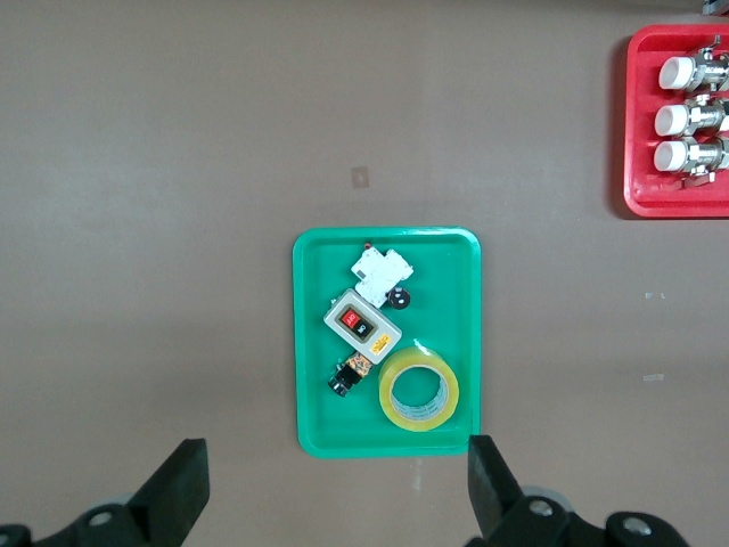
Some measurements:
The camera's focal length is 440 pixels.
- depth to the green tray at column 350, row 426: 66.3 cm
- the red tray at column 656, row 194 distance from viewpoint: 64.7 cm
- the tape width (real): 11.0 cm
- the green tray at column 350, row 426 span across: 26.2 cm
